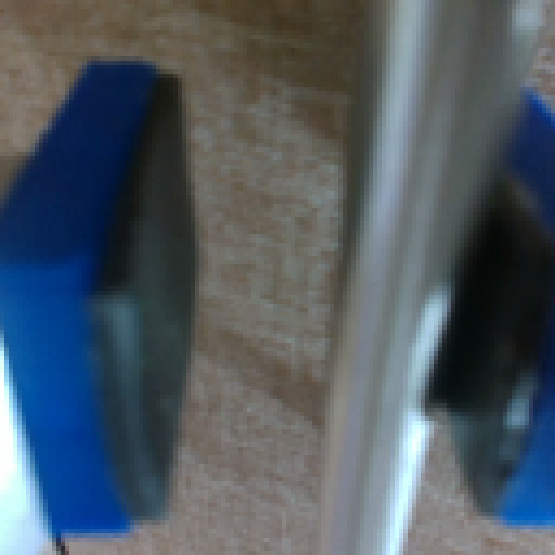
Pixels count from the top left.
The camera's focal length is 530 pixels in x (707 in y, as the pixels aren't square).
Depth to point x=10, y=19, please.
Point x=10, y=19 sits 13.2cm from the camera.
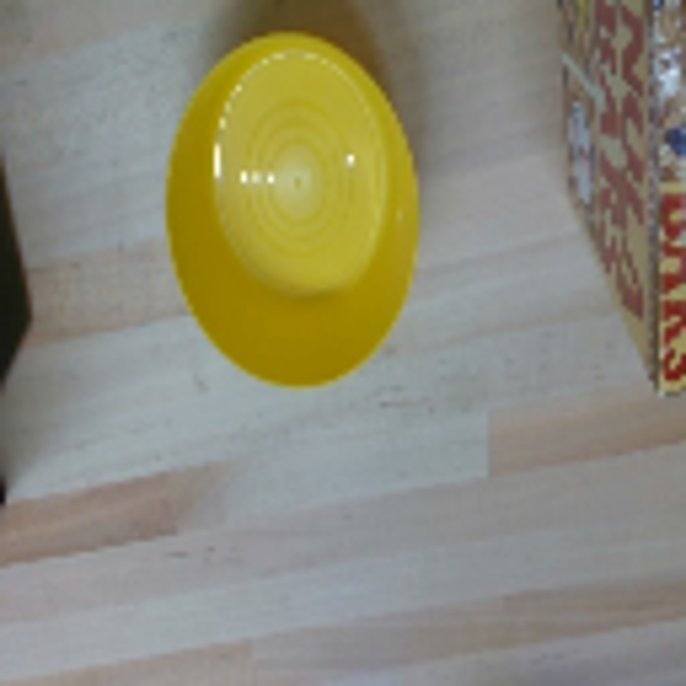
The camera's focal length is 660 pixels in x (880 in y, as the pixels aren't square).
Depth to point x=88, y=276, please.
Point x=88, y=276 sits 35.2cm from the camera.
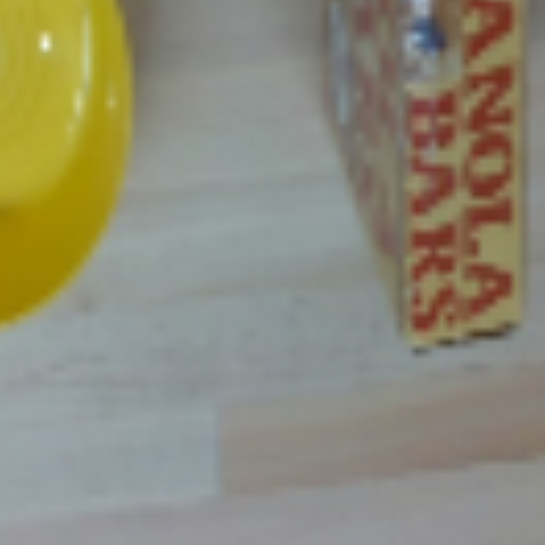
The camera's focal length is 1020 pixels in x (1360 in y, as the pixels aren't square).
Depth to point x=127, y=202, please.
Point x=127, y=202 sits 39.9cm from the camera.
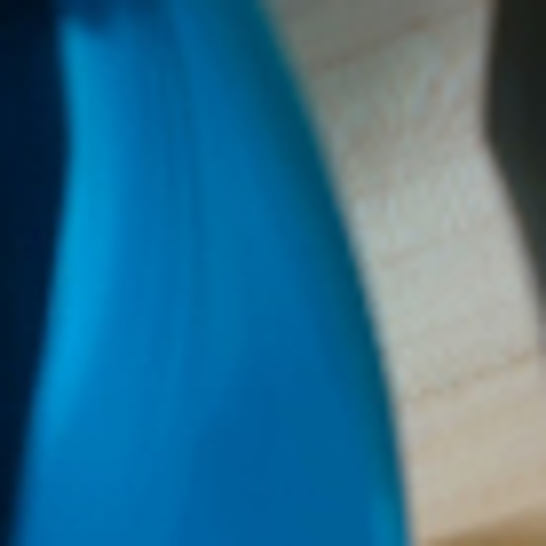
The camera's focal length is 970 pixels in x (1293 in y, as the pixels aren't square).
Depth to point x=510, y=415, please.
Point x=510, y=415 sits 11.1cm from the camera.
